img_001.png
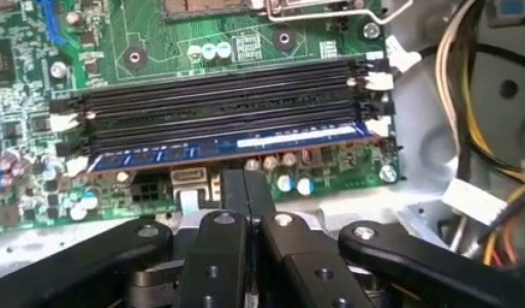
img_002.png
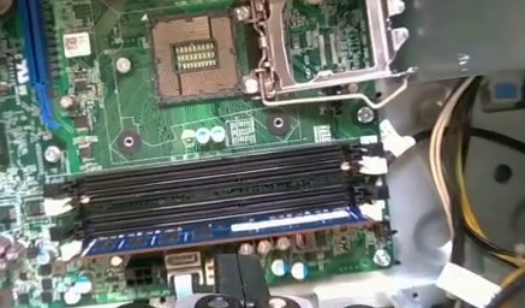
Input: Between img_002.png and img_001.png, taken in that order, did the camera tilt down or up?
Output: down
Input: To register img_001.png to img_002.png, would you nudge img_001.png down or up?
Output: down
